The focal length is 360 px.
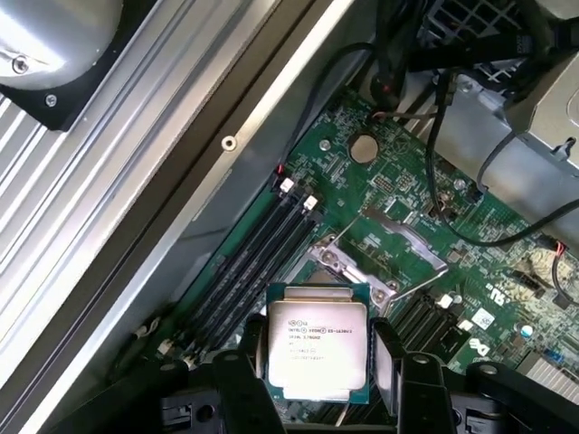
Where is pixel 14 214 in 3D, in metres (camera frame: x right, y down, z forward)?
(-0.239, -0.005, 0.305)

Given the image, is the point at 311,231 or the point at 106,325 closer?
the point at 106,325

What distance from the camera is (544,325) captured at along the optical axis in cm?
25.7

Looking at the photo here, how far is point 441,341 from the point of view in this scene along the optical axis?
0.827 ft

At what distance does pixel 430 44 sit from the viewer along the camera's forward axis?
25.9 centimetres

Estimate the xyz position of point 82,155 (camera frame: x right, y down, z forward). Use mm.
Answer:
(-177, -57, 303)

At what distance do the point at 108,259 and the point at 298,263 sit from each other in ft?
0.538

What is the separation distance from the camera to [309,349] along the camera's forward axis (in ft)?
0.473

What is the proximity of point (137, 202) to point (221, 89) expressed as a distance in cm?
4.5

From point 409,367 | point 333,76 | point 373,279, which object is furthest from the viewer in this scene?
point 373,279

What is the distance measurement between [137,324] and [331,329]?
0.473 feet

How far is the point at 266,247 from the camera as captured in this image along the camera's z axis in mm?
266

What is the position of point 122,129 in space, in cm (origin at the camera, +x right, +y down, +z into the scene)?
(-14.1, -7.7, 30.0)

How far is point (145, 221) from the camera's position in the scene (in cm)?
11.5

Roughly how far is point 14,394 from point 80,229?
0.209 metres

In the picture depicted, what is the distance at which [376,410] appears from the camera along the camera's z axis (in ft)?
0.869

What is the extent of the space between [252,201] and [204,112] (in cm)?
15.5

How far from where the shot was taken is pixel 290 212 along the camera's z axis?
10.44 inches

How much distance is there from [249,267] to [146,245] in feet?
0.507

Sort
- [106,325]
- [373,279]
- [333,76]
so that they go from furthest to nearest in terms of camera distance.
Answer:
[373,279], [333,76], [106,325]

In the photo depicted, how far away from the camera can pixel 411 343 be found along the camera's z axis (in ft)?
0.854

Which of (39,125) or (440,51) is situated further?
(39,125)

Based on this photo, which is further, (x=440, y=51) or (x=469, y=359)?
(x=469, y=359)
